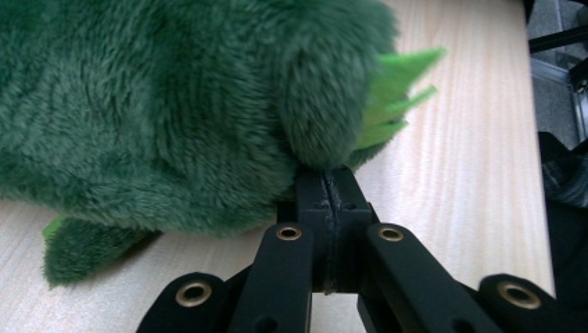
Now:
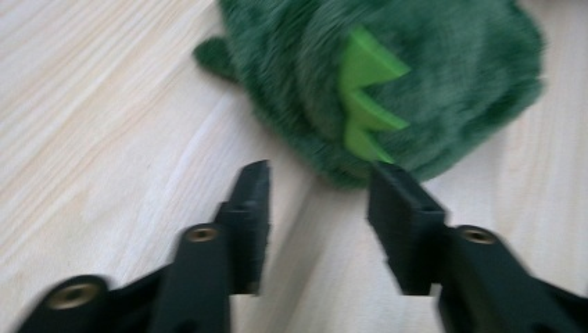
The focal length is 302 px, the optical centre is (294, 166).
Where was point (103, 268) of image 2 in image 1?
out of view
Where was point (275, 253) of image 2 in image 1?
out of view
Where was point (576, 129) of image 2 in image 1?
[477, 161]
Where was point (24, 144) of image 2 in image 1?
out of view
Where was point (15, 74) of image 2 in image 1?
out of view
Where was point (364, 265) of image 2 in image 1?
out of view
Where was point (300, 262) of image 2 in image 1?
out of view
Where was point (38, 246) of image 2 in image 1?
out of view
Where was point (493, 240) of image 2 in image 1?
on the gripper
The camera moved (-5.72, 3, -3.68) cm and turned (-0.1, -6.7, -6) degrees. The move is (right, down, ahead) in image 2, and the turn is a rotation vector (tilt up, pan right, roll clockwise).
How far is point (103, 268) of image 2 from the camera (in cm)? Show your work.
Same point in image 1: out of view, so can't triangulate
Depth: about 12.5 cm
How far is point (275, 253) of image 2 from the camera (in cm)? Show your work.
Same point in image 1: out of view, so can't triangulate
Depth: about 13.5 cm
